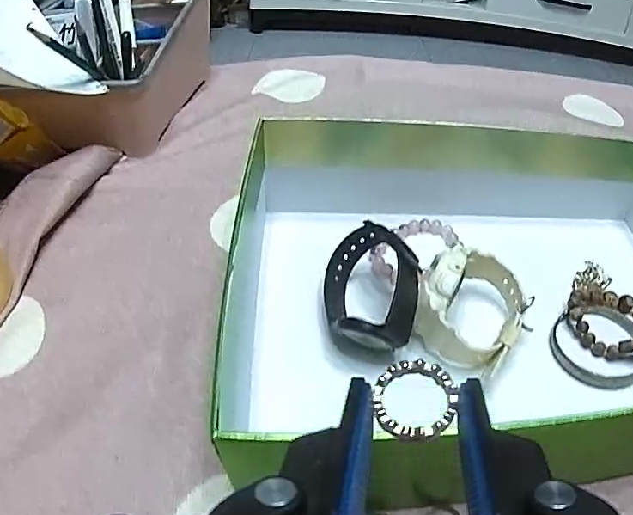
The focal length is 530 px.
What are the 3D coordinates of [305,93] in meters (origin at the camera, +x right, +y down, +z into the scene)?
(-0.014, -0.155, 0.486)

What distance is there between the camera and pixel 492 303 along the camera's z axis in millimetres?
301

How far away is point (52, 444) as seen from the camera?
232 millimetres

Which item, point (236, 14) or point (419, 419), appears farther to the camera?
point (236, 14)

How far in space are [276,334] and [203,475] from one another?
88 mm

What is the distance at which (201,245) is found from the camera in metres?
0.337

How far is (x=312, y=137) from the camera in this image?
317 millimetres

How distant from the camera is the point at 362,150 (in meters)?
0.322

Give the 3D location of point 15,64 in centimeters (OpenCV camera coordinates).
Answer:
(-20.6, -12.5, 29.4)

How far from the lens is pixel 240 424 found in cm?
21.4

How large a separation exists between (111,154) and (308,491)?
1.215 ft

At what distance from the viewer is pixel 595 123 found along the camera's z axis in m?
0.473

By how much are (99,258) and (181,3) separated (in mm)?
253

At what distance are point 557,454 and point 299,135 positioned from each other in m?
0.228

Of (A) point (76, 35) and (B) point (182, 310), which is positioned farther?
(A) point (76, 35)

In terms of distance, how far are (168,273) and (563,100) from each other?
424 mm

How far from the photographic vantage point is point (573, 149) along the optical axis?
0.317 meters

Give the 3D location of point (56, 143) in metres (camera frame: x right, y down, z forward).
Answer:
(-0.221, -0.093, 0.397)

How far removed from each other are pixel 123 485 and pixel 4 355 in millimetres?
115

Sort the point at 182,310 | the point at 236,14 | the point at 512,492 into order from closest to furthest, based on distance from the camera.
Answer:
the point at 512,492 < the point at 182,310 < the point at 236,14

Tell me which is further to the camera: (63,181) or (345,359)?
(63,181)

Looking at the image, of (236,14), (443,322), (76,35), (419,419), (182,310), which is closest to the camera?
(419,419)

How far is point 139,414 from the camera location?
0.248m
